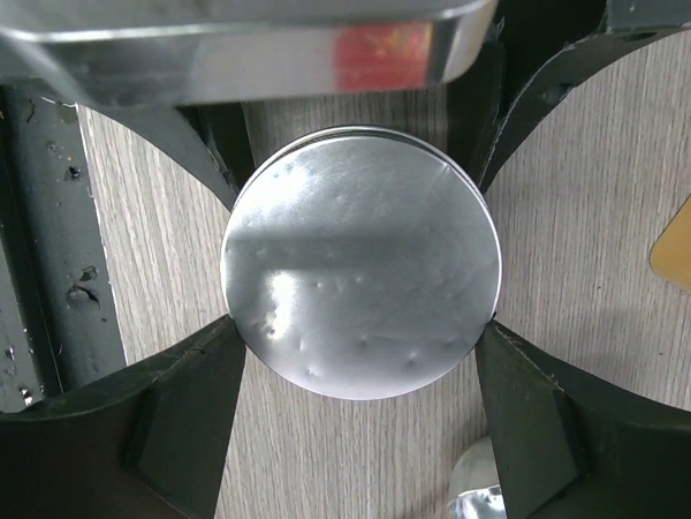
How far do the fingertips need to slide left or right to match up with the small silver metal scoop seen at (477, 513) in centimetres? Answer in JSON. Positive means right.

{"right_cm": 5.4}

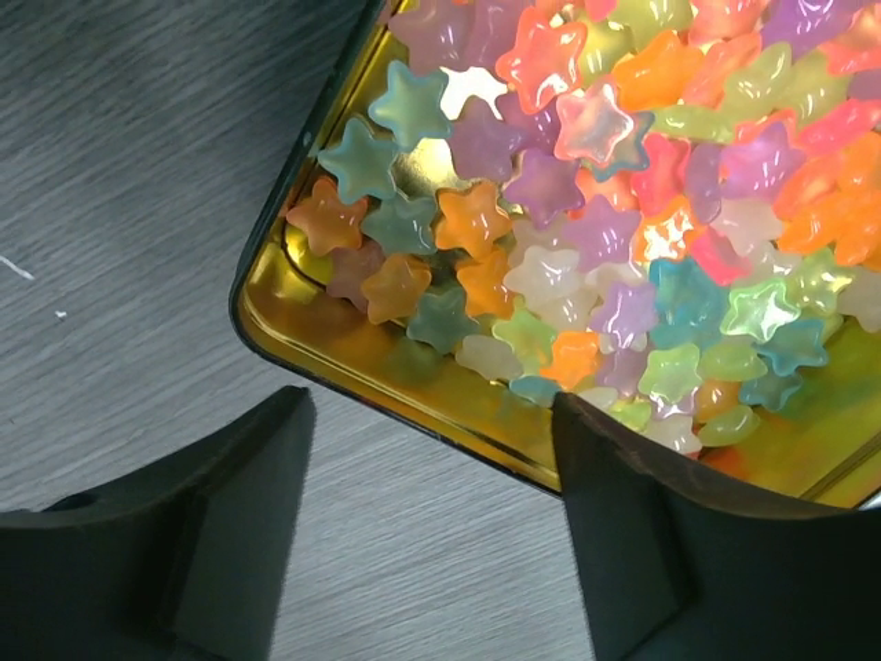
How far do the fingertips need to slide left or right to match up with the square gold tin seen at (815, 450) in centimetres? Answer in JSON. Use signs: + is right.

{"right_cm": 11.8}

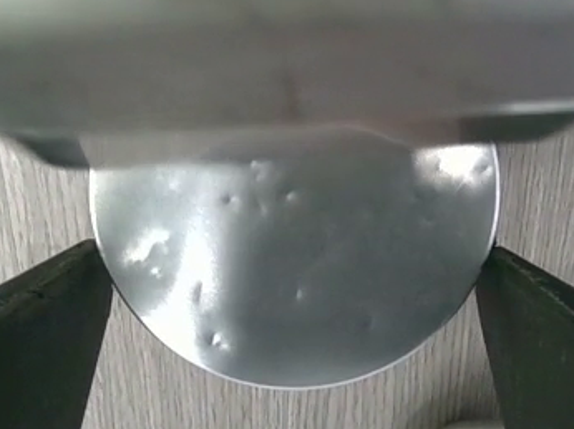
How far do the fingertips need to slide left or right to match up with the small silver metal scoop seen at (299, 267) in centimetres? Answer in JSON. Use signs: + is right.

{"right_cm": 0.2}

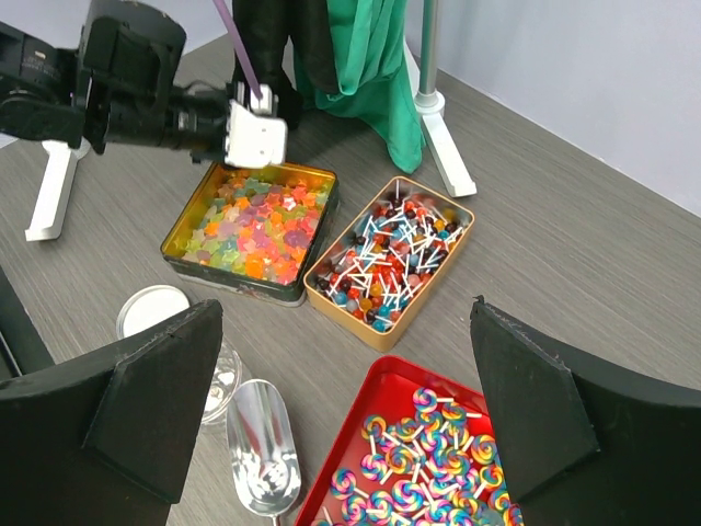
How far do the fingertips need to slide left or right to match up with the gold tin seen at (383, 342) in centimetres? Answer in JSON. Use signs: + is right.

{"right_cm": 3.5}

